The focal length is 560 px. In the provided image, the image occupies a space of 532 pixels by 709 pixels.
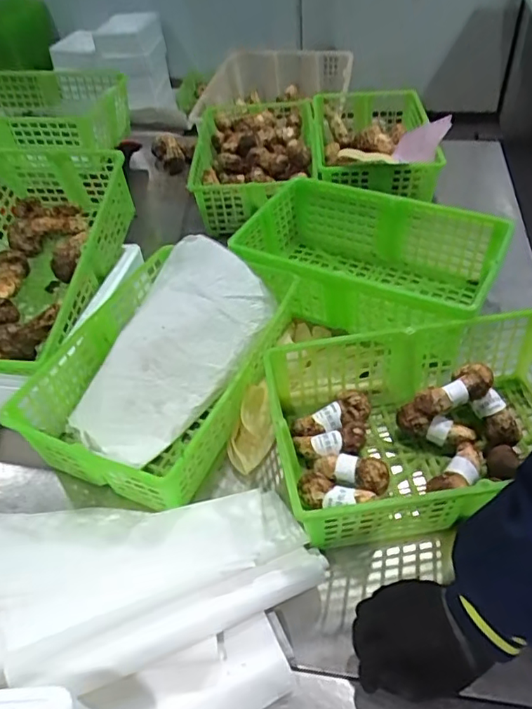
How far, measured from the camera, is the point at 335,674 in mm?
491

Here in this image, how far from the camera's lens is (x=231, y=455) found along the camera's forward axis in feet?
2.142

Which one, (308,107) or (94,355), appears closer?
(94,355)

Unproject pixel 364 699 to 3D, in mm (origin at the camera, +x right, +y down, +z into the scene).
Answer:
(84, 295, 476)

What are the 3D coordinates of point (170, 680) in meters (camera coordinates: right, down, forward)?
(-0.081, 0.276, 0.471)

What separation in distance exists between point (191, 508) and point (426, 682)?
0.859 ft

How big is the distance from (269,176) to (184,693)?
0.742 metres

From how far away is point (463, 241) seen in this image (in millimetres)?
803

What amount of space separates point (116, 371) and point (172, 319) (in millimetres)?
98

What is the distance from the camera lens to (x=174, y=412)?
66.9 cm

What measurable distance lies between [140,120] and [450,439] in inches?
67.20

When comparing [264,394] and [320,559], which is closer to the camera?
[320,559]

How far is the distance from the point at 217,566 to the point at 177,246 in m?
0.428

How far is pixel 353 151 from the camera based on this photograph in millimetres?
1015

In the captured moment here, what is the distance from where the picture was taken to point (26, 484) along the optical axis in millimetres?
646

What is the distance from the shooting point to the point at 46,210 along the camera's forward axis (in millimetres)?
815

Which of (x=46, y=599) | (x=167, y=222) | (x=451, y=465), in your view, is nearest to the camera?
(x=46, y=599)

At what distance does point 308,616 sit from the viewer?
0.526m

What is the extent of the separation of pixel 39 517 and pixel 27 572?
87 mm

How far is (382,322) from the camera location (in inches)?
28.60

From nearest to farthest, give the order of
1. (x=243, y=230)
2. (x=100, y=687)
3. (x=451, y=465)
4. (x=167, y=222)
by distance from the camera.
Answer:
(x=100, y=687)
(x=451, y=465)
(x=243, y=230)
(x=167, y=222)

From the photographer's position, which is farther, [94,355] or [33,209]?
[33,209]

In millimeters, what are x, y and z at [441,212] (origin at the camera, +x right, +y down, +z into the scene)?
(248, -201, 785)
